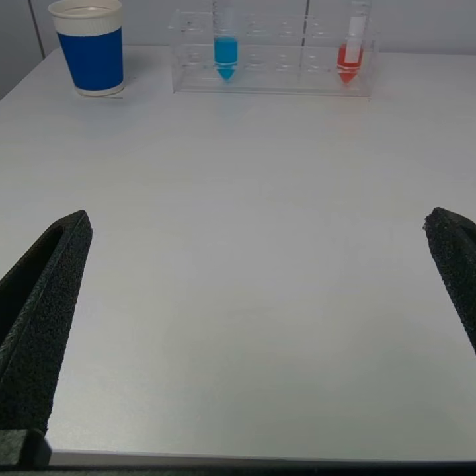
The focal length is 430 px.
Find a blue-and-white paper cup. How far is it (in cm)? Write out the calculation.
Pixel: (97, 73)
Opposite edges: (62, 48), (122, 46)
Apparent size = sqrt((122 - 62)^2 + (48 - 46)^2) = 60 px
Physical size ≈ 6.4 cm
Depth = focal length * physical size / apparent size = 430 * 6.4 / 60 = 45.9 cm
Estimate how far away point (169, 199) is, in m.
0.355
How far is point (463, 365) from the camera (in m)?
0.242
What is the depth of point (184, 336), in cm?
25.4
